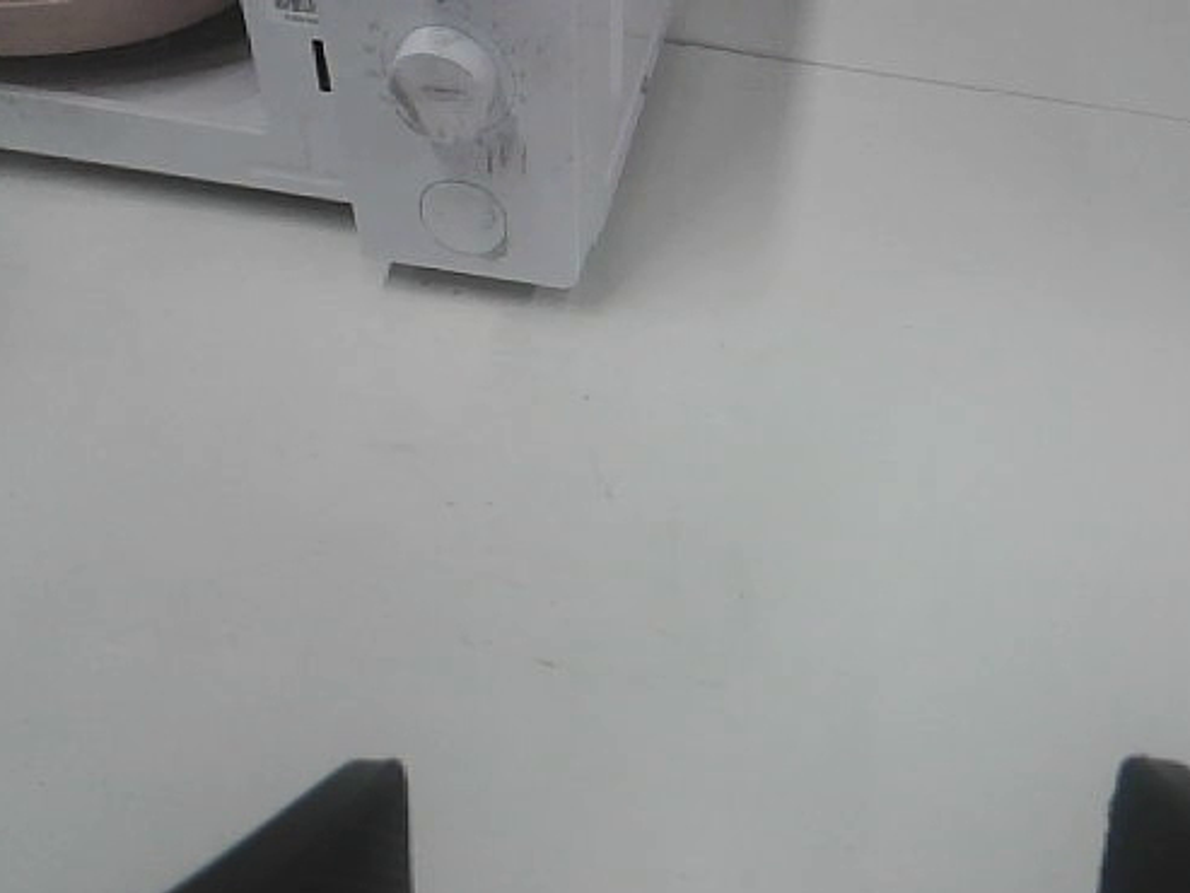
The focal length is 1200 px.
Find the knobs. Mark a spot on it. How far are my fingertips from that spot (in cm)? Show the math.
Where the fingertips would meet: pixel (764, 847), depth ≈ 12.0 cm
Knobs: pixel (445, 73), depth ≈ 42.7 cm
Forward = object depth - fingertip depth = 42.7 - 12.0 = 30.7 cm
Right of the fingertips ≈ -11.2 cm
Down from the fingertips ≈ -19.3 cm
Straight-line distance = √(forward² + right² + down²) = √(30.7² + (-11.2)² + (-19.3)²) = 38.0 cm
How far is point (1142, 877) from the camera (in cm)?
11.2
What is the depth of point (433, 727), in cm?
39.7
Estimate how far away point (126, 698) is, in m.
0.393
